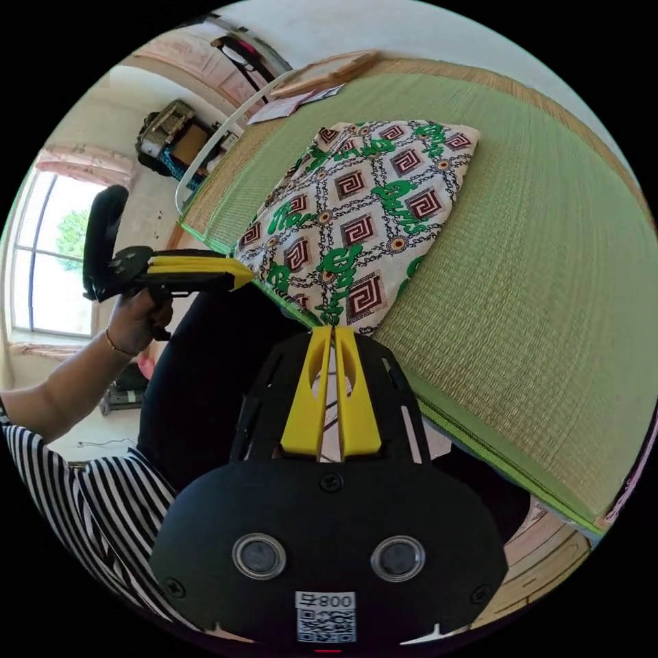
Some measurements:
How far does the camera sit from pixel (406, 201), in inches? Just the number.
10.1
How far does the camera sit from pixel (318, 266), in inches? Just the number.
12.1
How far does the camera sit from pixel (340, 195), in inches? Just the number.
11.8
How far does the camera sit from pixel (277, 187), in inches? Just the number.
14.0
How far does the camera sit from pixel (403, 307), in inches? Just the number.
9.7
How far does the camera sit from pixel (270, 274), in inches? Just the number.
13.6
